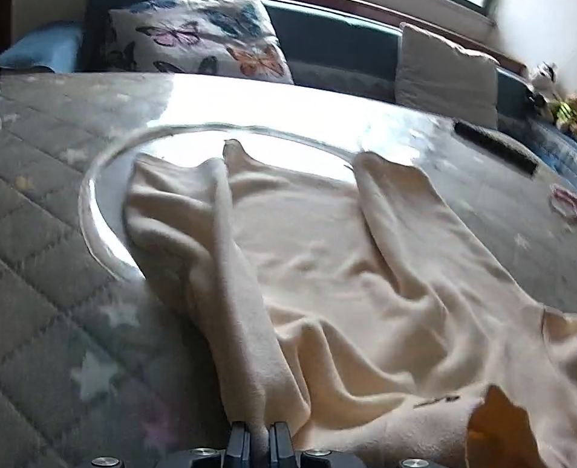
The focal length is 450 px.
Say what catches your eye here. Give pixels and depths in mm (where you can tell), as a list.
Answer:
- round glass turntable (102, 214)
- dark remote (495, 147): 694 mm
- cream garment (352, 285): 284 mm
- butterfly cushion (195, 38): 1474 mm
- pink hair tie (567, 200)

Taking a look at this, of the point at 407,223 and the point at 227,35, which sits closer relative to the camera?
the point at 407,223

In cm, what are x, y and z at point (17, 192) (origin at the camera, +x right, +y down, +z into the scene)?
(-20.2, -4.0, 29.6)

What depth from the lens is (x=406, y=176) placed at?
1.313 feet

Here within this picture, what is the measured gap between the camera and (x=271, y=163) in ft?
1.37

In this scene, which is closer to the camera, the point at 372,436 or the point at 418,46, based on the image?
the point at 372,436

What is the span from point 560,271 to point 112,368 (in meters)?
0.42

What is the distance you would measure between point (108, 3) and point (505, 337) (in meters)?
1.84

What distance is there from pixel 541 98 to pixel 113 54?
215.3 cm

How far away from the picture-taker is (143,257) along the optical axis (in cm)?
25.3

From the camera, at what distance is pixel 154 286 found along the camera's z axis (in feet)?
0.80

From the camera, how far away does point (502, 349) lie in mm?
249

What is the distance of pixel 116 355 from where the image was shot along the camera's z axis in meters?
0.20

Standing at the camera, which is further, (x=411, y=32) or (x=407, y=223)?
(x=411, y=32)

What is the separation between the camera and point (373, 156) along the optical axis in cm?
39.6

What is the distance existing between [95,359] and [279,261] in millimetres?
134

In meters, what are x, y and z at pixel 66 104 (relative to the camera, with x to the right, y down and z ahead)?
(-0.248, -0.160, 0.458)

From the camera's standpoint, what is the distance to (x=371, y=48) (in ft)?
6.37
